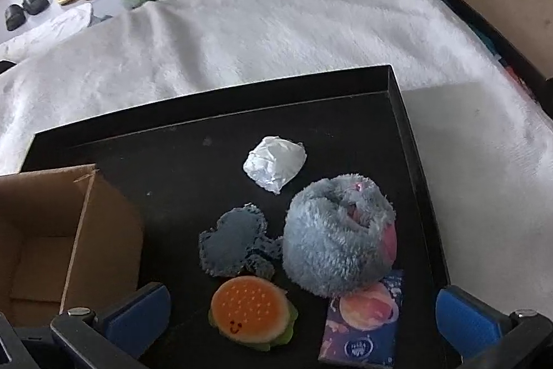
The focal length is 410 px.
[request] Does the burger measure less than 5 inches in width? Reply YES or NO.
[reply] YES.
[request] Relative to the photo, should the box seen at (30, 242) be pushed down or up so it arrives at the black tray seen at (347, 131)?
[reply] up
[request] which direction does the box seen at (30, 242) need to be dragged to reach the black tray seen at (347, 131), right or left?
[reply] right
[request] In the picture, is the burger further left or further right than the box seen at (30, 242)?
[reply] right
